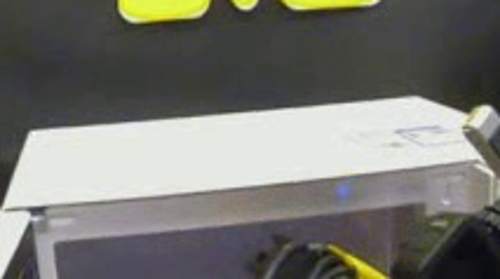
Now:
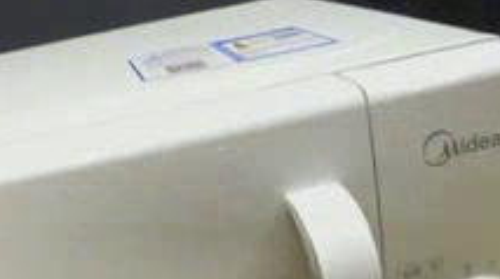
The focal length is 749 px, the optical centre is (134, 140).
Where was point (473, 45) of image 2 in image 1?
out of view
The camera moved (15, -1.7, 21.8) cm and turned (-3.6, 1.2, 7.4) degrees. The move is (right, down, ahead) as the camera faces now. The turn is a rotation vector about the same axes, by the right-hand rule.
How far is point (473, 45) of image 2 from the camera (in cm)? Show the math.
Match in image 1: out of view, so can't triangulate
Depth by eye ≈ 24.0 cm
